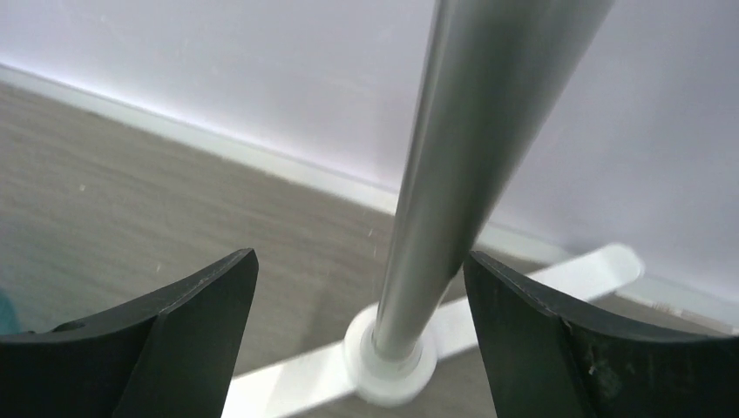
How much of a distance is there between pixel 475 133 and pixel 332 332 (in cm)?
20.1

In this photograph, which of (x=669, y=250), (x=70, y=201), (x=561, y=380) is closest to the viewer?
(x=561, y=380)

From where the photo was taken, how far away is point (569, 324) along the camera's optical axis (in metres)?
0.08

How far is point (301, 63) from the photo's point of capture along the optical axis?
0.841ft

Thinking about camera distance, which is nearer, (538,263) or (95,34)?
(538,263)

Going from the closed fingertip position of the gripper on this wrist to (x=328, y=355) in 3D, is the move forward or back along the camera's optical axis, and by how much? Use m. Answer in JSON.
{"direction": "forward", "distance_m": 0.079}

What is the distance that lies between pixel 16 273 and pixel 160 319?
11.06 inches

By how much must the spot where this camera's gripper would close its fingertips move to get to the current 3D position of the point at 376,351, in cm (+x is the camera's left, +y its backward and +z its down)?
(-0.9, -6.4, 6.0)

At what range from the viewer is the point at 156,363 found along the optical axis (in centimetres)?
8.0

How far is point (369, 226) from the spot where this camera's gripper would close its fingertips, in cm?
15.1

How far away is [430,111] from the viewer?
0.09 meters

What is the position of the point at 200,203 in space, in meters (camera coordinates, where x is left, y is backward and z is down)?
(0.134, -0.307, -0.008)

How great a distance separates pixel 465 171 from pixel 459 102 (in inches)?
0.78

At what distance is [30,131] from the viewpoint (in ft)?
1.13

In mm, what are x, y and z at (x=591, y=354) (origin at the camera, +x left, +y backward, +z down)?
(-41, -68, 26)

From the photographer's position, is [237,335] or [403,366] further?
[403,366]

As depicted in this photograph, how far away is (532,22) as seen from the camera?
2.65 inches

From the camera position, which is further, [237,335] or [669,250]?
[669,250]

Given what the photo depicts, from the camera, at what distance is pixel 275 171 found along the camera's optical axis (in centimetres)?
32.6

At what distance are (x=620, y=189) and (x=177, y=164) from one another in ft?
1.12

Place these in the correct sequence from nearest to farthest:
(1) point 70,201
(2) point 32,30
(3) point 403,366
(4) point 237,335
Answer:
(4) point 237,335 < (3) point 403,366 < (1) point 70,201 < (2) point 32,30

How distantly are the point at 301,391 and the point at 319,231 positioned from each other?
11.9 cm

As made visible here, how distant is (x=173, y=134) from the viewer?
346mm

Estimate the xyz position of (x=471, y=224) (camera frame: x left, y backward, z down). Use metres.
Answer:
(-0.032, -0.114, 0.003)

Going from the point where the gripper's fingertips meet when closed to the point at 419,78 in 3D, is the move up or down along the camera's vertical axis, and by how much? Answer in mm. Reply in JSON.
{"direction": "up", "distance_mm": 101}

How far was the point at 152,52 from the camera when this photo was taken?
0.30 metres

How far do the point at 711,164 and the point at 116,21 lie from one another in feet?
1.36
